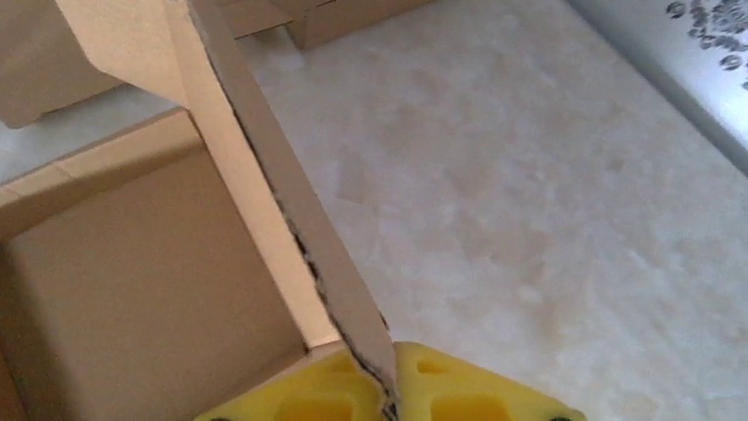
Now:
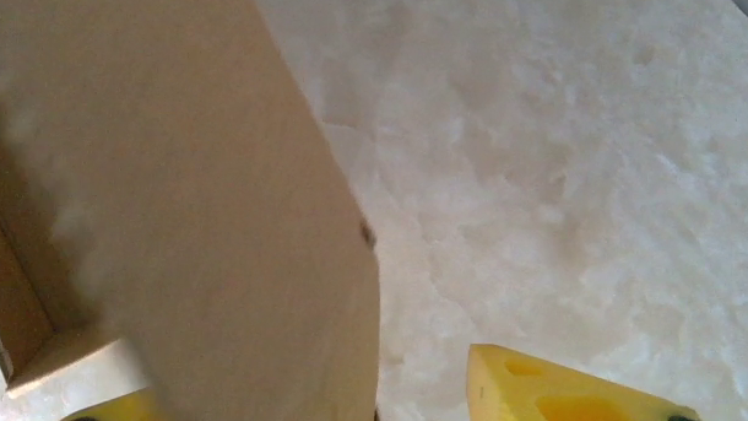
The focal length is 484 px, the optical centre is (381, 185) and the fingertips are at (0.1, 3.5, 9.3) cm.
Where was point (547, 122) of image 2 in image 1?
[529, 213]
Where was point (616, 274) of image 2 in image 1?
[591, 357]
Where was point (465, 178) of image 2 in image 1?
[454, 256]
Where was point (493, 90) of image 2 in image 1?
[483, 182]
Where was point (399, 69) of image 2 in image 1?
[403, 159]
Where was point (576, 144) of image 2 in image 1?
[555, 234]
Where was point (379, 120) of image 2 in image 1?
[383, 200]
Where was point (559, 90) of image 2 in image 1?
[541, 187]
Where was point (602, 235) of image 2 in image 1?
[578, 318]
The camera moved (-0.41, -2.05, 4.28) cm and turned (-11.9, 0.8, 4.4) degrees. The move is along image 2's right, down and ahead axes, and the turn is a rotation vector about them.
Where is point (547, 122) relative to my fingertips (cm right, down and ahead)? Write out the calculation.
Same point in image 1: (529, 213)
Lens distortion: small
Without the rotation = (529, 213) rotated by (11.9, -0.8, -4.4) degrees = (521, 101)
Shift in x = 521 − 547 = -26 px
Pixels from centre = 521 − 381 = 140 px
Depth = (focal length × move right − pixels from centre × move ahead) ÷ shift = (484 × (-0.41) − 140 × 4.28) ÷ (-26) = (-198.44 − 599.2) ÷ (-26) = -797.64 ÷ (-26) = 30.7 cm
Right of the camera = (x − centre x) × depth ÷ focal length = (547 − 381) × 30.7 ÷ 484 = 10.5 cm
Down from the camera = (y − centre y) × depth ÷ focal length = (122 − 185) × 30.7 ÷ 484 = -4.0 cm
From the fingertips = (right, down, depth) − fingertips = (10.5, -4.0, 30.7) − (0.1, 3.5, 9.3) = (10.4, -7.5, 21.4) cm
Would the fingertips close on that exact spot? no
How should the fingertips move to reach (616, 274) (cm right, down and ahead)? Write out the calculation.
Same point in image 1: (591, 357)
Lens distortion: small
Without the rotation = (591, 357) rotated by (11.9, -0.8, -4.4) degrees = (582, 234)
Shift in y = 234 − 274 = -40 px
Pixels from centre = 234 − 185 = 49 px
Depth = (focal length × move down − pixels from centre × move ahead) ÷ shift = (484 × (-2.05) − 49 × 4.28) ÷ (-40) = (-992.2 − 209.72) ÷ (-40) = -1201.92 ÷ (-40) = 30.0 cm
Right of the camera = (x − centre x) × depth ÷ focal length = (616 − 381) × 30.0 ÷ 484 = 14.6 cm
Down from the camera = (y − centre y) × depth ÷ focal length = (274 − 185) × 30.0 ÷ 484 = 5.5 cm
From the fingertips = (right, down, depth) − fingertips = (14.6, 5.5, 30.0) − (0.1, 3.5, 9.3) = (14.5, 2.0, 20.7) cm
Would the fingertips close on that exact spot? no
